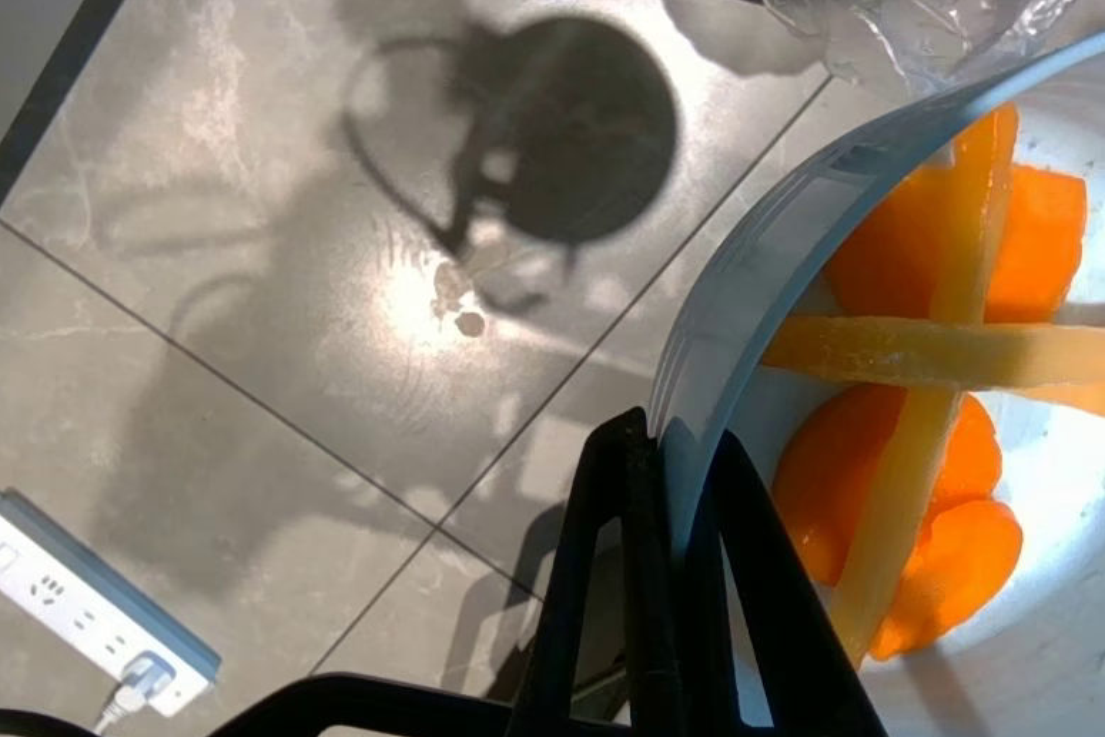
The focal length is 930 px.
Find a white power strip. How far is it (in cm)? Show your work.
Position in the image: (19, 550)
Edges: (63, 639), (116, 572)
Size in pixels = √((116 − 63)² + (639 − 572)²) = 85 px
Real size ≈ 6.4 cm
Depth = focal length × real size ÷ size in pixels = 930 × 6.4 ÷ 85 = 70.0 cm
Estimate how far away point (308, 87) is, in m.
0.593
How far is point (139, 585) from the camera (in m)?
0.725
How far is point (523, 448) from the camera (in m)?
0.700
